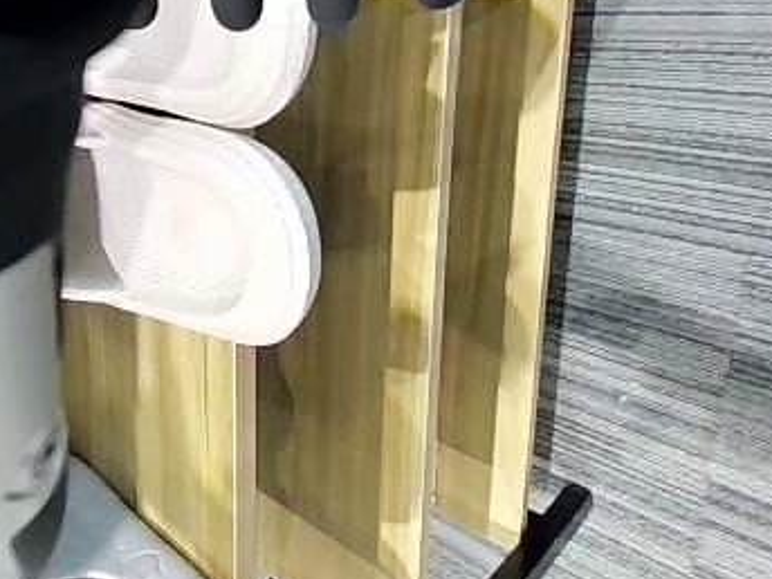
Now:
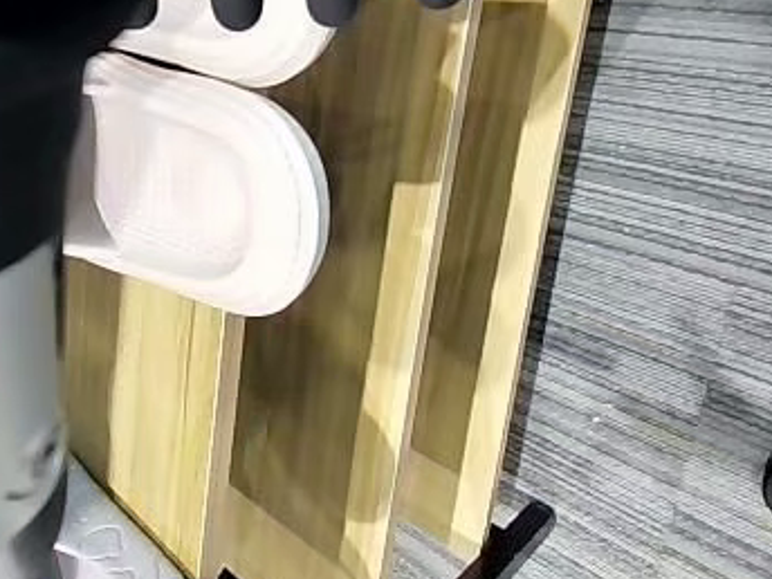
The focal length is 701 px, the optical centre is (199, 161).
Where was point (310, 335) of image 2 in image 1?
[328, 346]
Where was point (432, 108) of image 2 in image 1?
[422, 117]
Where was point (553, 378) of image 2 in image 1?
[576, 361]
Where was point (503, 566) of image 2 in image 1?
[544, 551]
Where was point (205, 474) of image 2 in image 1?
[232, 494]
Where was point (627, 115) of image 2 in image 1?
[623, 96]
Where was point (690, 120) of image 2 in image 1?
[686, 95]
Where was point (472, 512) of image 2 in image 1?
[507, 502]
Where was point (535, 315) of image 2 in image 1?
[552, 300]
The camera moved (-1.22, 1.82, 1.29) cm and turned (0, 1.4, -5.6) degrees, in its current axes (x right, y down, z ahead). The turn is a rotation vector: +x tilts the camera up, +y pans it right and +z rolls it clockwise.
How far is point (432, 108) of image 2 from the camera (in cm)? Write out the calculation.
Match in image 1: (422, 117)
Lens distortion: small
Without the rotation = (422, 117) rotated by (0, -1.4, 5.6) degrees = (406, 138)
Parallax in y = 138 - 108 = 30 px
Pixels from centre = 138 - 161 = -23 px
Depth = (focal length * move down - pixels from centre * move ahead) / parallax = (701 * 1.82 - (-23) * 1.29) / 30 = (1275.82 - (-29.67)) / 30 = 1305.49 / 30 = 43.5 cm
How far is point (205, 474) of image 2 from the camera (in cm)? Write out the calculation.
Match in image 1: (232, 494)
Lens distortion: small
Without the rotation = (232, 494) rotated by (0, -1.4, 5.6) degrees = (182, 495)
Parallax in x = 182 - 205 = -23 px
Pixels from centre = 182 - 199 = -17 px
Depth = (focal length * move right - pixels from centre * move ahead) / parallax = (701 * (-1.22) - (-17) * 1.29) / (-23) = (-855.22 - (-21.93)) / (-23) = -833.29 / (-23) = 36.2 cm
